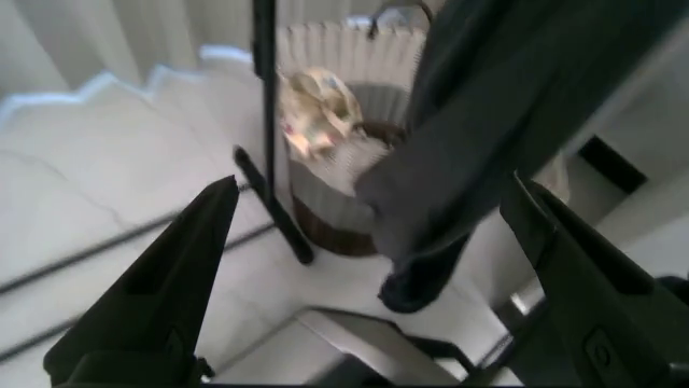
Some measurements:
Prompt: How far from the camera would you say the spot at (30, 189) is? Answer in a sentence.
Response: The range from the camera to the spot at (30, 189) is 866 mm.

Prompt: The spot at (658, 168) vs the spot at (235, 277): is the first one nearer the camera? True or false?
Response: False.

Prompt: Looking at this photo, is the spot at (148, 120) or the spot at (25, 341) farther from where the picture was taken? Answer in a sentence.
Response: Depth comparison of the spot at (148, 120) and the spot at (25, 341): the farther is the spot at (148, 120).

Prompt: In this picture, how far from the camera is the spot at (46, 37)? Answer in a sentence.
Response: The photo places the spot at (46, 37) at a depth of 881 mm.

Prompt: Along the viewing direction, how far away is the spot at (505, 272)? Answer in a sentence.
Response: The camera is separated from the spot at (505, 272) by 978 mm.

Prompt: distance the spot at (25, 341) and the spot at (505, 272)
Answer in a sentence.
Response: Measured in 3D, the distance from the spot at (25, 341) to the spot at (505, 272) is 1130 mm.

